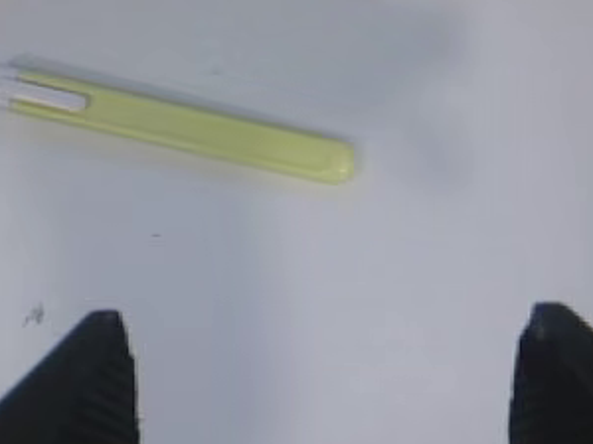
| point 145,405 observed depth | 338 millimetres |
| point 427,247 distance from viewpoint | 330 millimetres |
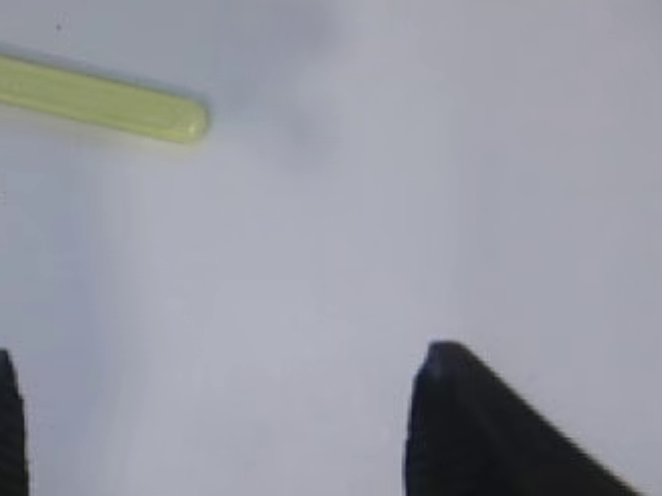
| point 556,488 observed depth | 89 millimetres |
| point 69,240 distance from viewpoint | 318 millimetres |
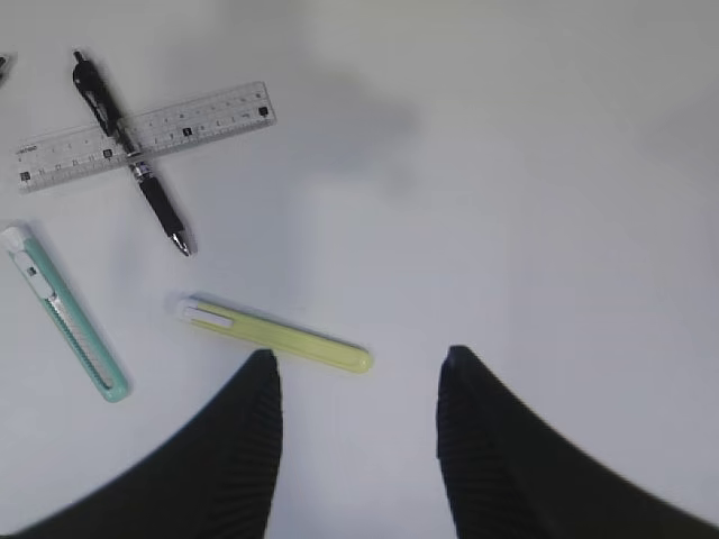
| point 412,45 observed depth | 362 millimetres |
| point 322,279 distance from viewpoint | 361 millimetres |
